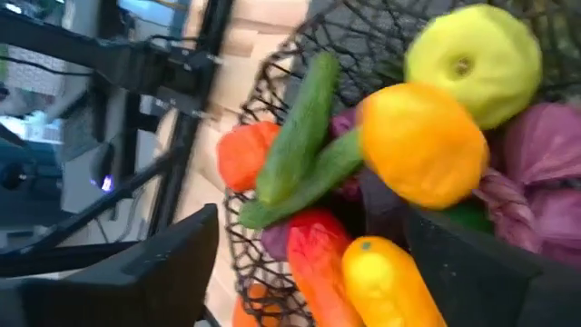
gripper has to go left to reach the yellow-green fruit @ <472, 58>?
no

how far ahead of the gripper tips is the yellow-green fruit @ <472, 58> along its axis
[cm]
8cm

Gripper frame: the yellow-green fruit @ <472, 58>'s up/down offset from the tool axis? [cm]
up by 6cm

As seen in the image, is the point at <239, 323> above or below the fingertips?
below

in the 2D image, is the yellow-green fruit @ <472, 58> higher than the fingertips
yes

